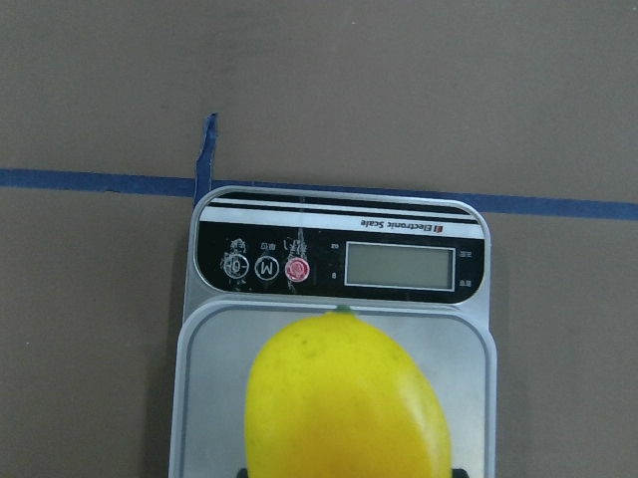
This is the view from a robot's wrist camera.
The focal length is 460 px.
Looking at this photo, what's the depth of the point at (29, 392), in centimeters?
roughly 23 centimeters

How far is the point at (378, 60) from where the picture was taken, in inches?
roughly 10 inches

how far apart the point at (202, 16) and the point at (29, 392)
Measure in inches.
roughly 9 inches

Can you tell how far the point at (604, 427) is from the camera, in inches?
roughly 10 inches

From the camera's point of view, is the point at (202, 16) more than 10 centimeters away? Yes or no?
yes

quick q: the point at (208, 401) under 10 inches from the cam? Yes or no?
yes

